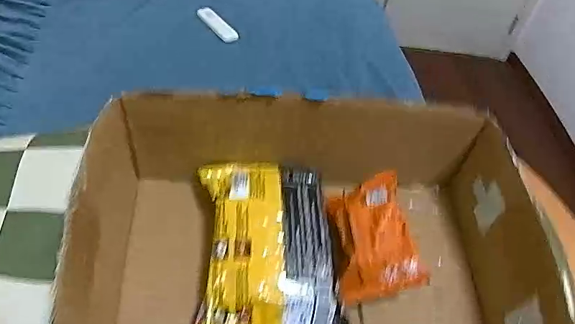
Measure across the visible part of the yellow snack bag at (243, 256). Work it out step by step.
Physical span: about 6.4 cm
Opposite edges: (210, 255), (284, 258)
Apparent span = sqrt((284 - 210)^2 + (258 - 255)^2) = 74 px
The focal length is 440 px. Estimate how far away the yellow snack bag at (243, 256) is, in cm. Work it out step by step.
Distance from the camera = focal length * physical span / apparent span = 440 * 6.4 / 74 = 38.1 cm
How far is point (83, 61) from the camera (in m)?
1.117
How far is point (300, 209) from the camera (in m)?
0.404
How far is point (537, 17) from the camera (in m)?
1.797
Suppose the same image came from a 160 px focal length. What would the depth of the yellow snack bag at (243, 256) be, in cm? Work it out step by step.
Distance from the camera = focal length * physical span / apparent span = 160 * 6.4 / 74 = 13.8 cm
